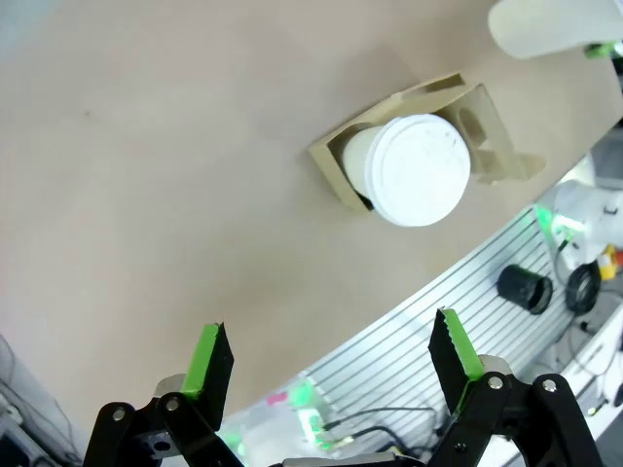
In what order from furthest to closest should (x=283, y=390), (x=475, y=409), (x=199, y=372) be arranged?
1. (x=283, y=390)
2. (x=199, y=372)
3. (x=475, y=409)

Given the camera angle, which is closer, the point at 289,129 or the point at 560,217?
the point at 289,129

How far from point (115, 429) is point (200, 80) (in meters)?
0.38

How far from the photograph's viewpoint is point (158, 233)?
394 mm

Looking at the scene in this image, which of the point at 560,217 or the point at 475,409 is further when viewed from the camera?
the point at 560,217

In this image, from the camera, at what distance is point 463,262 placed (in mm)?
650

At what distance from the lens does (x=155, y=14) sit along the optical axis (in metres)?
0.34

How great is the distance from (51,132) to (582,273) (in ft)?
3.61

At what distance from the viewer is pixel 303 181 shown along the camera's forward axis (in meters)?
0.42

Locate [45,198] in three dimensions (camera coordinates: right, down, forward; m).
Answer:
(-0.335, -0.050, 0.354)

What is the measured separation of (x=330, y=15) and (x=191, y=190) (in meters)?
0.28

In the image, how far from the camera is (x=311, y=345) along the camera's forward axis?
0.46 meters

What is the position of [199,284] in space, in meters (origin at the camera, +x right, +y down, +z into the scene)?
(-0.137, 0.056, 0.416)

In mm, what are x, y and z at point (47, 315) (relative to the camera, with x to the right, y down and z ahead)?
(-362, 106, 381)

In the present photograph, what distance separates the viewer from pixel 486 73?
43.5 centimetres

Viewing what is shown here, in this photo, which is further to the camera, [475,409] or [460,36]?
[460,36]

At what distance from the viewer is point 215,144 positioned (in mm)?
388

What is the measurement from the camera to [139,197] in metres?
0.38

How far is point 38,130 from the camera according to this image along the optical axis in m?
0.34

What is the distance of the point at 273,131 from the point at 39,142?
0.30 meters

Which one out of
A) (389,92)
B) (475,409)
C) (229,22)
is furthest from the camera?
(389,92)

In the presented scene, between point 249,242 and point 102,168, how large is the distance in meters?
0.20

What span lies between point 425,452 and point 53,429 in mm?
1732
